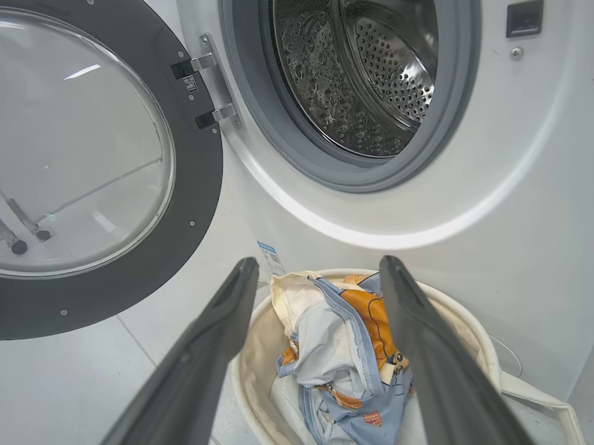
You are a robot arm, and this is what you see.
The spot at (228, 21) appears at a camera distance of 396 millimetres.
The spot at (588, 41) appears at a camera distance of 164 millimetres.
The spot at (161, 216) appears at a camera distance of 477 millimetres.
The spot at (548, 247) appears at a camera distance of 251 millimetres.
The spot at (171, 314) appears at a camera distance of 827 millimetres.
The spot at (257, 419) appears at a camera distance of 311 millimetres.
